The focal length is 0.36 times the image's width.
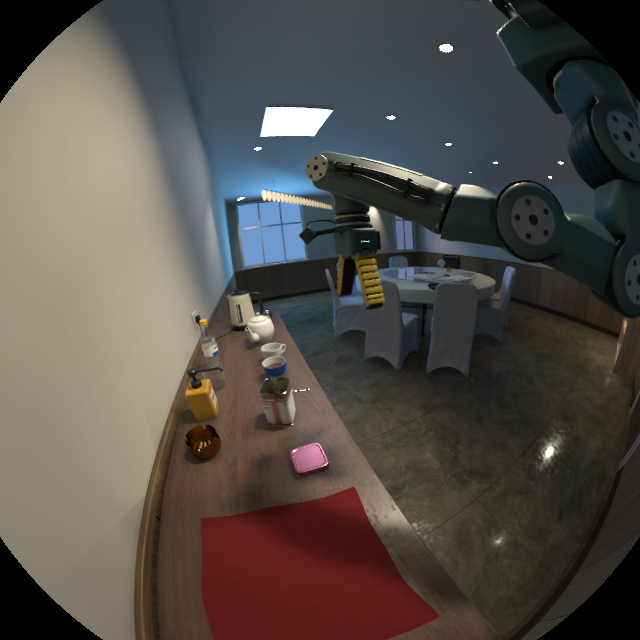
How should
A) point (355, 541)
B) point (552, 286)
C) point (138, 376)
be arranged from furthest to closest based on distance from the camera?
1. point (552, 286)
2. point (138, 376)
3. point (355, 541)

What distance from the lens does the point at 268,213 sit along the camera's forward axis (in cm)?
524.0

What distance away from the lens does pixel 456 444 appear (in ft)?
4.112

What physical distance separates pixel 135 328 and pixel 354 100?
7.272ft

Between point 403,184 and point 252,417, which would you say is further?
point 252,417

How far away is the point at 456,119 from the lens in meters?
1.417

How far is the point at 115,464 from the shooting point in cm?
25.0

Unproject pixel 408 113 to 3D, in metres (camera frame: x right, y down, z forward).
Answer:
(0.845, -1.971, 1.489)

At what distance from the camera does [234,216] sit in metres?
5.013

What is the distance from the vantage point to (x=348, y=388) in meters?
2.098

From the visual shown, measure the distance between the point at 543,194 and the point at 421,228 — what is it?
7.501 meters

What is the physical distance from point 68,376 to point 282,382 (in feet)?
1.686

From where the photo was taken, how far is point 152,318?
60.5 cm

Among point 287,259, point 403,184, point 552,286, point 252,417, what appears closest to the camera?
point 403,184

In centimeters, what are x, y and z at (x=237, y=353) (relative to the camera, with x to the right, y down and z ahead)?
(-39.0, 15.9, 104.9)

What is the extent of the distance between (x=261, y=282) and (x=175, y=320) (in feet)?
16.487

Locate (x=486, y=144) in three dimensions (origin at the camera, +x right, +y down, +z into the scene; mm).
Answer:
(2084, -2196, 1786)

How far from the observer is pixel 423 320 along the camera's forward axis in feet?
9.547

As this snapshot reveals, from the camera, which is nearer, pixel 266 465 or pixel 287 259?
pixel 266 465

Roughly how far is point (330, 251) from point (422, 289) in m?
4.078

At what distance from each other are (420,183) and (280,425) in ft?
2.009

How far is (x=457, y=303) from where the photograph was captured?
178.0cm
